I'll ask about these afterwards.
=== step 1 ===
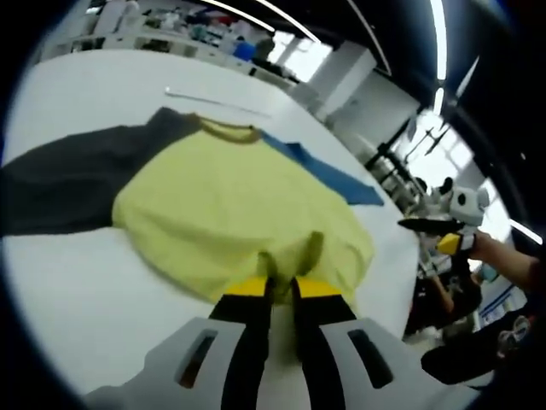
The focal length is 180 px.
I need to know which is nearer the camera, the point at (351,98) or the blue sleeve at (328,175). blue sleeve at (328,175)
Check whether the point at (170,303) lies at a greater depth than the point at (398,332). nope
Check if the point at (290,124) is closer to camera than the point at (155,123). nope
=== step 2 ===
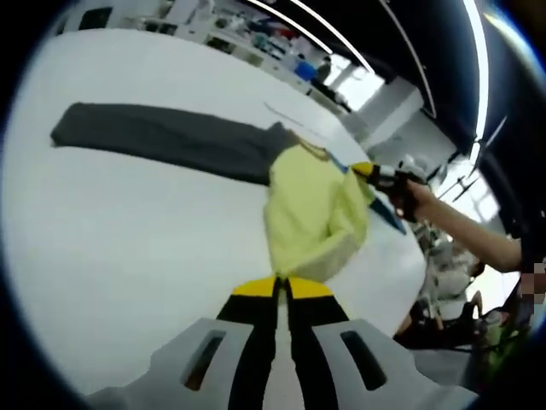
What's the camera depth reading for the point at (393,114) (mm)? 3314
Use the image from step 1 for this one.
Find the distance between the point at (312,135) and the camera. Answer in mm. 563
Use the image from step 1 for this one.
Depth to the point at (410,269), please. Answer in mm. 336
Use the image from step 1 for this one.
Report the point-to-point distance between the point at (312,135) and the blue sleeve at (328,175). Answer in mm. 239
